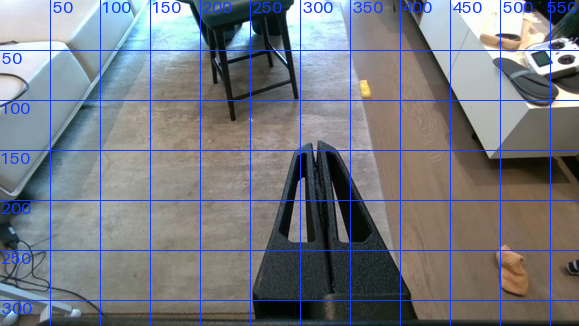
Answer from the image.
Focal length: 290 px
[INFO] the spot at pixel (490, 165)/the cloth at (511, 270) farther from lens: the spot at pixel (490, 165)
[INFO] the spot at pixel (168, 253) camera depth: 3.9 ft
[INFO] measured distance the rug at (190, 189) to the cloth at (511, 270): 4.4 ft
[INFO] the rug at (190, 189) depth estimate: 4.5 ft
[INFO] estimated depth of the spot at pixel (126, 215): 4.3 ft
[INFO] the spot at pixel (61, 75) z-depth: 4.8 ft
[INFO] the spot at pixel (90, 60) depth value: 5.4 ft
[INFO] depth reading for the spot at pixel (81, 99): 5.2 ft
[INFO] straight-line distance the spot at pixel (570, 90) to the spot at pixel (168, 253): 5.6 ft
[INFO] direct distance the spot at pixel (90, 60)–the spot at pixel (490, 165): 7.3 ft
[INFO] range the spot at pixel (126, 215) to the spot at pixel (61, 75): 2.7 ft
